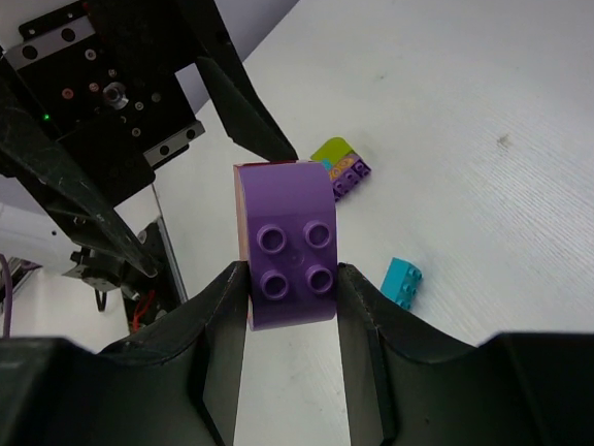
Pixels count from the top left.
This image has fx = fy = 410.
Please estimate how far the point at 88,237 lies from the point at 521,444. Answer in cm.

around 22.2 cm

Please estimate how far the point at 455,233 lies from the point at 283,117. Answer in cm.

around 32.9 cm

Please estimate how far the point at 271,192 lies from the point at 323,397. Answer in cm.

around 34.7 cm

